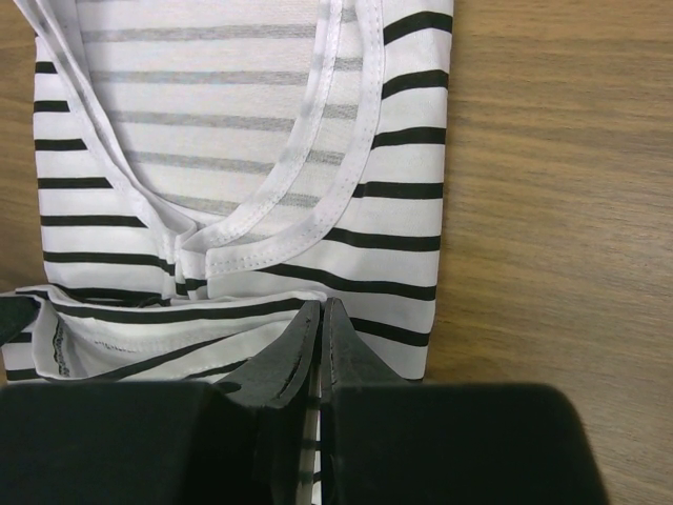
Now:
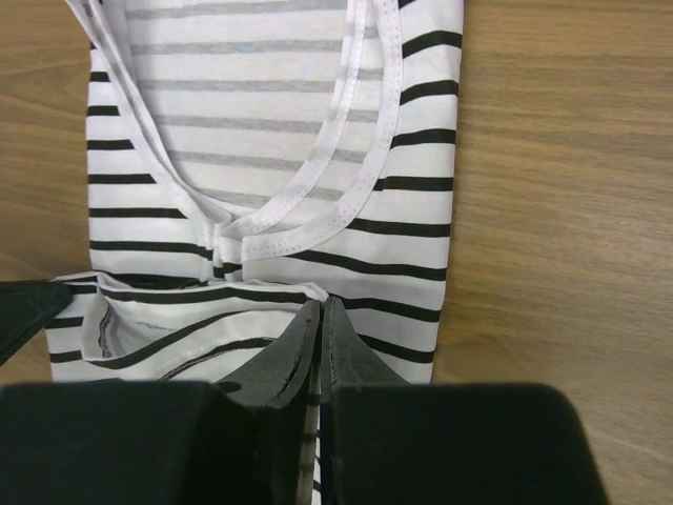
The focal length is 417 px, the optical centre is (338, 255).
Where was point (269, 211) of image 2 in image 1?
[237, 220]
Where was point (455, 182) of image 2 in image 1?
[447, 186]
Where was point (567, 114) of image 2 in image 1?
[579, 107]
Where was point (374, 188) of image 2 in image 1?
[354, 195]
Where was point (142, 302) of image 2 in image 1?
[100, 319]
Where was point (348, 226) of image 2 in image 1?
[325, 237]
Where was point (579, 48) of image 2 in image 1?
[595, 31]
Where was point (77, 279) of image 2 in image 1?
[27, 290]
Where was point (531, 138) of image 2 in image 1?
[537, 135]
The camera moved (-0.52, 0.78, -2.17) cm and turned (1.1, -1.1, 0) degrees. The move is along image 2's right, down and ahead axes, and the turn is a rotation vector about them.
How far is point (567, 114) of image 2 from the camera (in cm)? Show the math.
Same point in image 1: (579, 107)
Lens distortion: small
With the camera's turn undone = (579, 107) rotated by (-1.1, 1.1, 0) degrees = (588, 114)
Disparity in x = 588 - 567 = 21 px
Pixels from centre = 588 - 338 = 250 px
Depth = (focal length × move right - pixels from centre × move ahead) / disparity = (417 × (-0.52) - 250 × (-2.17)) / 21 = (-216.84 - (-542.5)) / 21 = 325.66 / 21 = 15.5 cm
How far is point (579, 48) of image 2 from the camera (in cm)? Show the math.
Same point in image 1: (595, 31)
Lens distortion: small
With the camera's turn undone = (595, 31) rotated by (-1.1, 1.1, 0) degrees = (603, 39)
Disparity in x = 603 - 579 = 24 px
Pixels from centre = 603 - 338 = 265 px
Depth = (focal length × move right - pixels from centre × move ahead) / disparity = (417 × (-0.52) - 265 × (-2.17)) / 24 = (-216.84 - (-575.05)) / 24 = 358.21 / 24 = 14.9 cm
